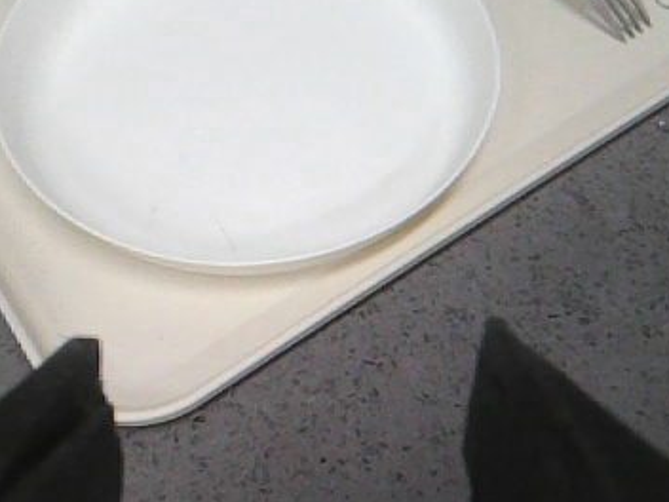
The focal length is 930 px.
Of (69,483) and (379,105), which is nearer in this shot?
(69,483)

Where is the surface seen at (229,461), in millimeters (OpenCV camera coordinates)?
(-31, 61, 275)

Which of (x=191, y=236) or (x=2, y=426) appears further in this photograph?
(x=191, y=236)

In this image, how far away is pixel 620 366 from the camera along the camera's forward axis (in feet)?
0.964

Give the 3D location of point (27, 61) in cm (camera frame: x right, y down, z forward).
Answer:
(-11.5, -7.1, 34.2)

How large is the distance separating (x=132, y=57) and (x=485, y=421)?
0.893 ft

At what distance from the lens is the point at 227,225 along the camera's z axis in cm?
31.5

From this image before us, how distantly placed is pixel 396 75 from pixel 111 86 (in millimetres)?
108

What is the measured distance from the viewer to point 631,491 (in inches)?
3.30

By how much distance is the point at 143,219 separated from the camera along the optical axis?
316mm

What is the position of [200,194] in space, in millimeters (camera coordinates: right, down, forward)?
(-47, -19, 322)

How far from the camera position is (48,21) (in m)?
0.352

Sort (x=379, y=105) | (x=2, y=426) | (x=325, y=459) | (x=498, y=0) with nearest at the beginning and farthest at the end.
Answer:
(x=2, y=426) < (x=325, y=459) < (x=379, y=105) < (x=498, y=0)

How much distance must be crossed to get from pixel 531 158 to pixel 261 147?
97mm

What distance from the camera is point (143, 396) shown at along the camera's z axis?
284mm

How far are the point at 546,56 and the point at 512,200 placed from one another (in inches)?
2.80

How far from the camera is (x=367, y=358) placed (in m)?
0.293

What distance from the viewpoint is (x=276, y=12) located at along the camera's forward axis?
370 millimetres

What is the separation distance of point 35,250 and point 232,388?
85mm

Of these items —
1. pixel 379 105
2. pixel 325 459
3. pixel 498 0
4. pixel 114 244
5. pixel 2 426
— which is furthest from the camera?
pixel 498 0

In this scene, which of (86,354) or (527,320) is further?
(527,320)

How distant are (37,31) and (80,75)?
23 mm

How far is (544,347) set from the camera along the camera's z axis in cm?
29.6
